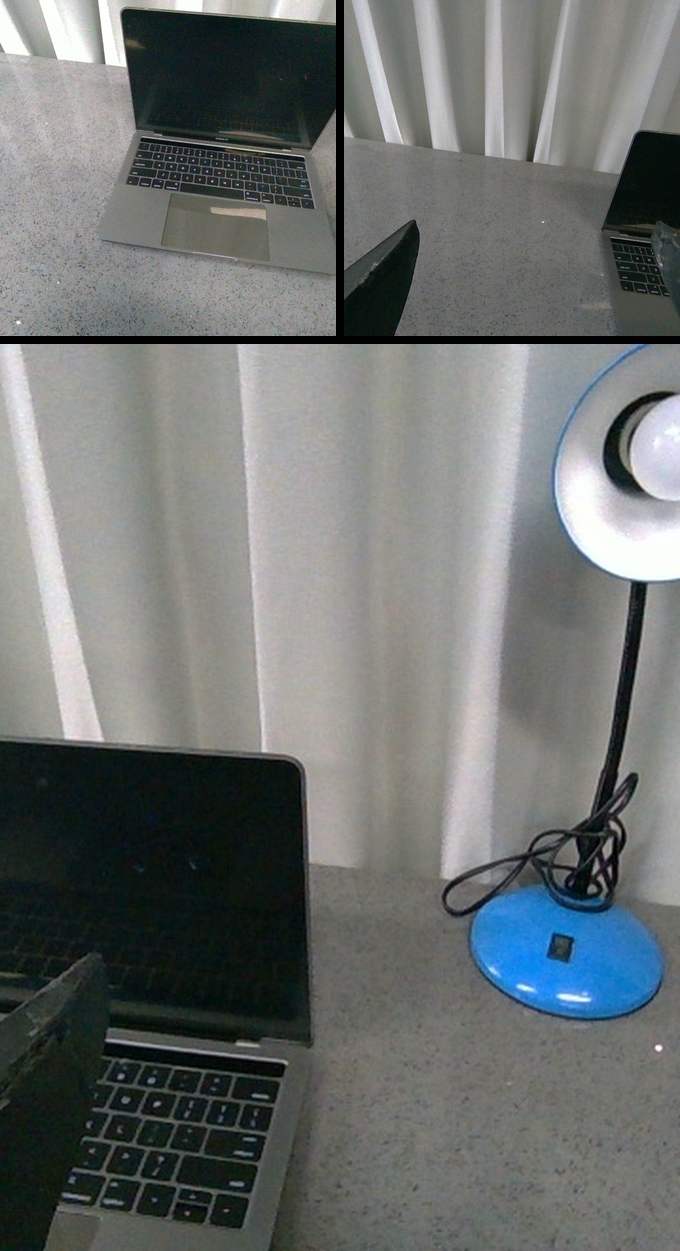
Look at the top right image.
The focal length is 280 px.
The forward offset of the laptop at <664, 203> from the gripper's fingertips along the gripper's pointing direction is 28.2 centimetres.
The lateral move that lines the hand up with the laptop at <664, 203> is 24.5 centimetres right.
